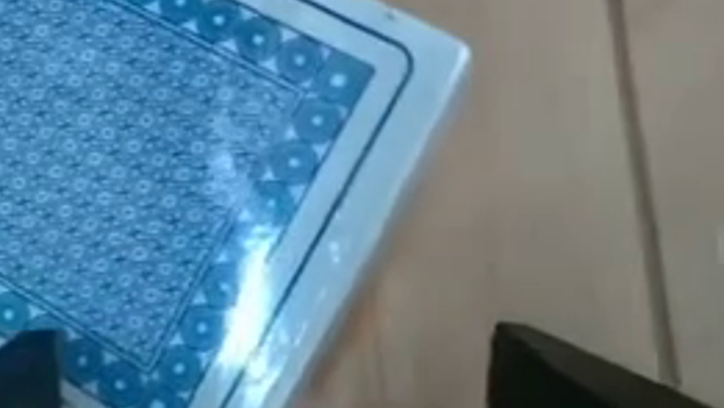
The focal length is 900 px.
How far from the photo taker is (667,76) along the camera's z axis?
0.130 m

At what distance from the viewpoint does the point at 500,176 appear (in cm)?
13.0

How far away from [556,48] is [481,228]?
0.088ft

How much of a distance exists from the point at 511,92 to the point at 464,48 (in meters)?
0.013

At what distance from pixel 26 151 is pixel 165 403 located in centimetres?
4.0

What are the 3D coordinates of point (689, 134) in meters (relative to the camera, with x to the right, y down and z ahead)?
(0.042, -0.009, 0.129)

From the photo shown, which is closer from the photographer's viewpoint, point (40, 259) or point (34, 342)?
point (34, 342)

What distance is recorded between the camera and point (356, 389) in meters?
0.128

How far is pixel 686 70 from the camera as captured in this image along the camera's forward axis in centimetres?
13.0

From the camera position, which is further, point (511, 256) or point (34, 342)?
point (511, 256)

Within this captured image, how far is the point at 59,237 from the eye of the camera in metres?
0.120

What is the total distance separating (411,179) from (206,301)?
3.1cm

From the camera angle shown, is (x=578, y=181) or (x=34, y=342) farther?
(x=578, y=181)

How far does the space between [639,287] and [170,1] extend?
0.074 m

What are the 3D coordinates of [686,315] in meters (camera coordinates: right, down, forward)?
(0.042, 0.015, 0.127)

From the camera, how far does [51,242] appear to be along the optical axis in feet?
0.394

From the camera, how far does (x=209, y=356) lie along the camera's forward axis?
0.117 meters

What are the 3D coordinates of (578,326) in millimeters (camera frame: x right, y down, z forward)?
(28, 16, 128)

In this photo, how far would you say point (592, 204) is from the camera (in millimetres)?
129

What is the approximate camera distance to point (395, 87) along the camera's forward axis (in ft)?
0.395
